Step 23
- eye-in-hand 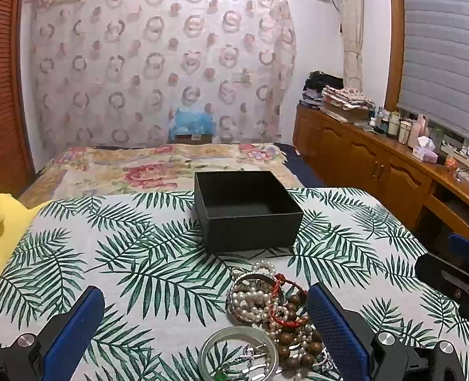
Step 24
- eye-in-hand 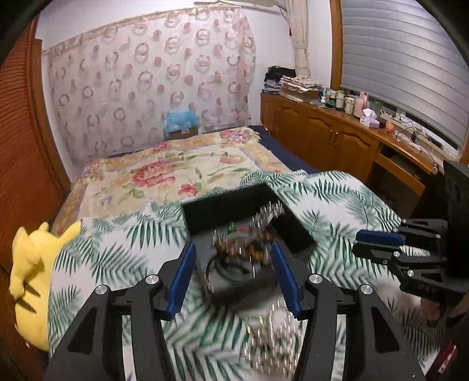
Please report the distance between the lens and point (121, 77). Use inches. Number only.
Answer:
47.8
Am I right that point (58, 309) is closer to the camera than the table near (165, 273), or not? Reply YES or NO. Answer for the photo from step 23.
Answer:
YES
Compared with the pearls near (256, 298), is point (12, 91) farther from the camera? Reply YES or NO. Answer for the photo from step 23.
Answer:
YES
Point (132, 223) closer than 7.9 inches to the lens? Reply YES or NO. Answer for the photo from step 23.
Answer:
NO
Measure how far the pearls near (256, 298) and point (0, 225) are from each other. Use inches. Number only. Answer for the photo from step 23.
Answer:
24.2
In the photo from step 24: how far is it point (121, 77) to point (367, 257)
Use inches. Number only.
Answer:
81.9
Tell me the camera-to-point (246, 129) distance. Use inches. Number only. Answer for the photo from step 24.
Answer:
53.9
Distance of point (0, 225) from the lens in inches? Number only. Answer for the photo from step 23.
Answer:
16.0
